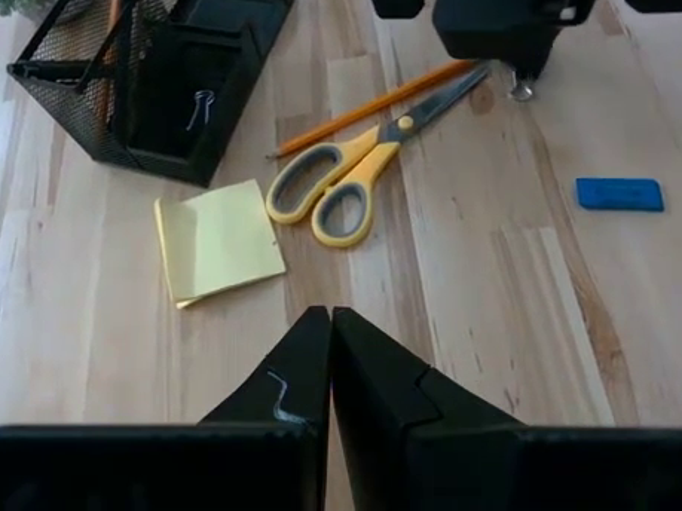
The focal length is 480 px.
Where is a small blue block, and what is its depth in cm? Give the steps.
Pixel: (606, 193)
Edges: (577, 195), (661, 195)
Size in pixels = 661 - 577 = 84 px
True size ~ 5.0 cm
Depth = focal length * true size / size in pixels = 480 * 5.0 / 84 = 28.6 cm
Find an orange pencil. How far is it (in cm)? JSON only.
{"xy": [458, 70], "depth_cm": 36.3}
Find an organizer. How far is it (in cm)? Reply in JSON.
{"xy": [118, 70], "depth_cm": 31.4}
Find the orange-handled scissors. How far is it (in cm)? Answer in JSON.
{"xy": [355, 159], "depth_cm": 33.9}
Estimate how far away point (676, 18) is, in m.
0.35
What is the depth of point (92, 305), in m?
0.33
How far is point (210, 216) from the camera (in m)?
0.34
